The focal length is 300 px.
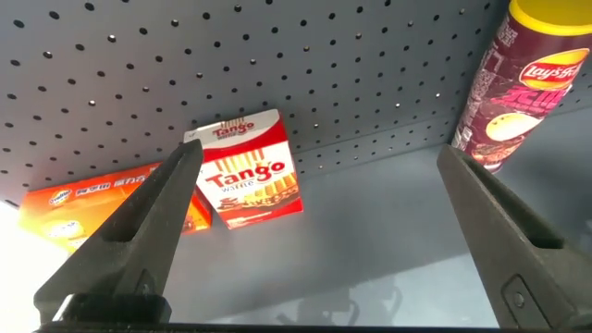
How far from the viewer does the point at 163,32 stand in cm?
23.8

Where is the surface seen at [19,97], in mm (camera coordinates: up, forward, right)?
(62, 256, -239)

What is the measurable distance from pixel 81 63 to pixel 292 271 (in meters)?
0.289

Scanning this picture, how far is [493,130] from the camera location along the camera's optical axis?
341 millimetres

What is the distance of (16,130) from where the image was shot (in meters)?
0.281

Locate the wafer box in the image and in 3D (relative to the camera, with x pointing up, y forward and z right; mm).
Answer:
[251,171], at (-2, 312, -47)

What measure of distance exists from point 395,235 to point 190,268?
0.837 feet

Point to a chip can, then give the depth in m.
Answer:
[523, 83], 0.290 m

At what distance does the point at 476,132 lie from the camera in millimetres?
354

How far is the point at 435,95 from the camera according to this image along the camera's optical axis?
14.25 inches

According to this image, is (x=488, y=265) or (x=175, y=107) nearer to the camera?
(x=488, y=265)

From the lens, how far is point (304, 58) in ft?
0.950

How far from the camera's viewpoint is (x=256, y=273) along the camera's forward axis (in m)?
0.357

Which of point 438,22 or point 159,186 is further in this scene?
point 438,22

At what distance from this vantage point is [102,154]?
32.6 cm

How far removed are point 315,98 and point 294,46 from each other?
0.224 ft

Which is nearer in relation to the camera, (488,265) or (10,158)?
(488,265)

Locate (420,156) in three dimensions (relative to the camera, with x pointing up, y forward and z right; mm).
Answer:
(18, 429, 175)

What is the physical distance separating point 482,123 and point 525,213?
0.304 m
